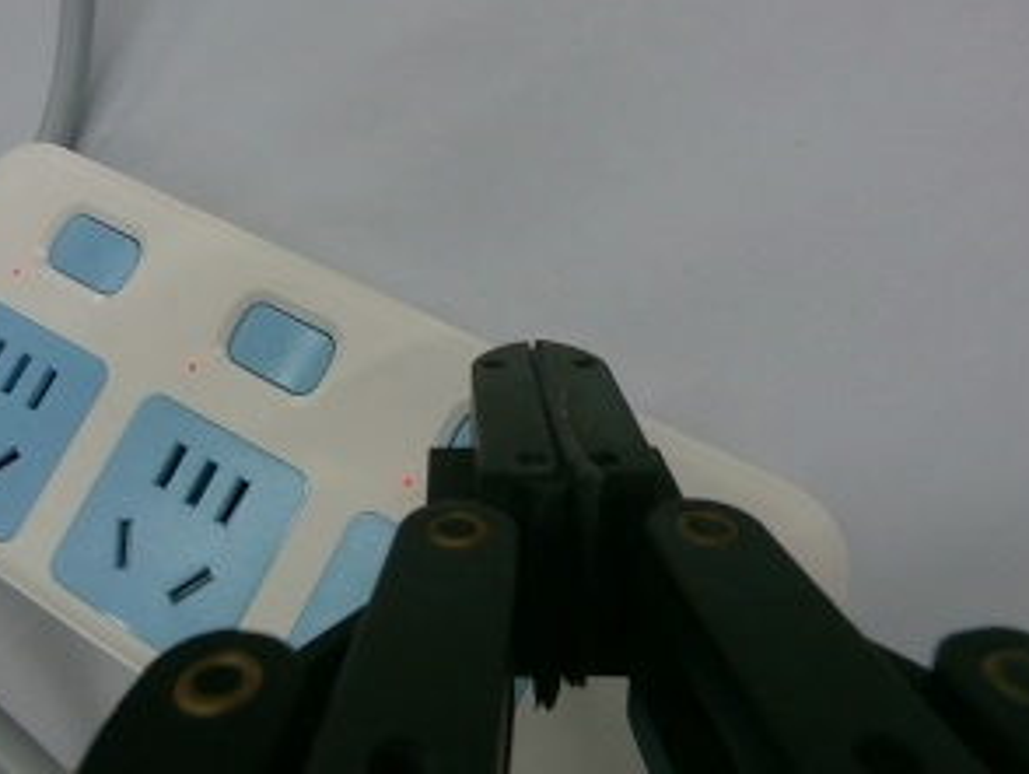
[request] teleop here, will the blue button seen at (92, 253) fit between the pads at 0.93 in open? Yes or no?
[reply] yes
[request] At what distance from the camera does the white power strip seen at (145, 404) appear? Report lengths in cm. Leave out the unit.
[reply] 12.6
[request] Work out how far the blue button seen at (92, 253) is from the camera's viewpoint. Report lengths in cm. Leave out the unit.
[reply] 13.6
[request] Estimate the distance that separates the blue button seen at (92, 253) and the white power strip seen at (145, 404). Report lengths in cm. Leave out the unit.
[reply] 3.1
